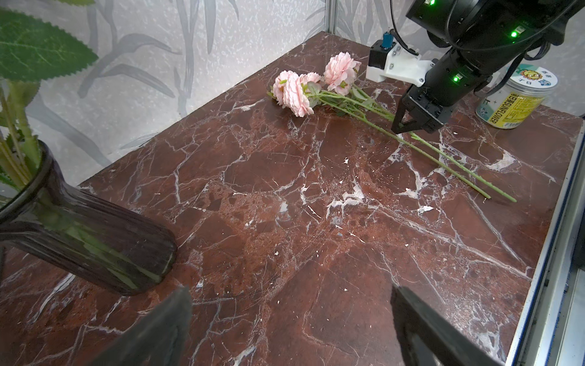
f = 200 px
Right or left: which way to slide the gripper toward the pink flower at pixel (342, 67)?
right
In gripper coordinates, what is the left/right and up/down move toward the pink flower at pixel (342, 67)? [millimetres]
103 right, 94 up
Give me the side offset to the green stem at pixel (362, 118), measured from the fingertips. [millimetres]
162 right
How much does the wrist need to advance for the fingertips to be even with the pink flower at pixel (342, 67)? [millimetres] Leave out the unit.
405
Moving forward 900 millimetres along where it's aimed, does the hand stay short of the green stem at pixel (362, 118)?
No
